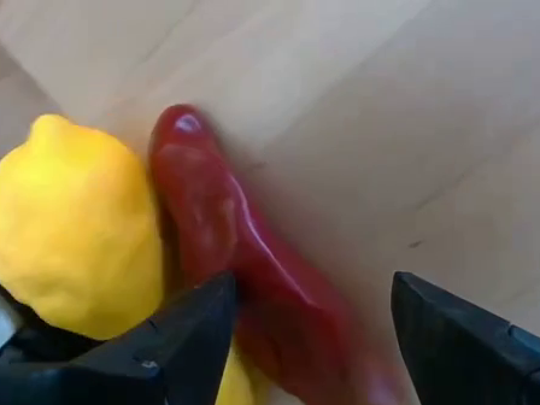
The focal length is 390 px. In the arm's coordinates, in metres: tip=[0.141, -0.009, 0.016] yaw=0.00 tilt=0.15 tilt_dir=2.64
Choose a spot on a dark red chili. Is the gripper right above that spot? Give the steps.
Dark red chili: pixel (251, 271)
Where the gripper would land: (303, 273)
Gap right in the image ≈ -0.016 m
Gap up in the image ≈ 0.001 m
Image right, in the arm's axes = (cos(yaw), sin(yaw)) = (cos(0.00), sin(0.00)) = (1.000, 0.000)
Image up, in the arm's axes = (-sin(yaw), cos(yaw)) = (0.000, 1.000)
Move = gap right · image right + gap up · image up = -0.016 · (1.000, 0.000) + 0.001 · (0.000, 1.000) = (-0.016, 0.001) m
Target = tip + move = (0.141, -0.009) + (-0.016, 0.001) = (0.125, -0.008) m
Length of the move = √((-0.016)² + 0.001²) = 0.016 m
Lined up (within 0.02 m)? 0.016 < 0.02, so yes
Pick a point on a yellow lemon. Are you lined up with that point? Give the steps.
Yellow lemon: pixel (75, 229)
Where the gripper would land: (303, 273)
Gap right in the image ≈ -0.063 m
Gap up in the image ≈ 0.017 m
Image right, in the arm's axes = (cos(yaw), sin(yaw)) = (cos(0.00), sin(0.00)) = (1.000, 0.000)
Image up, in the arm's axes = (-sin(yaw), cos(yaw)) = (0.000, 1.000)
Move = gap right · image right + gap up · image up = -0.063 · (1.000, 0.000) + 0.017 · (0.000, 1.000) = (-0.063, 0.017) m
Target = tip + move = (0.141, -0.009) + (-0.063, 0.017) = (0.078, 0.008) m
Length of the move = √((-0.063)² + 0.017²) = 0.065 m
Lined up (within 0.02 m)? 0.065 ≥ 0.02, so no
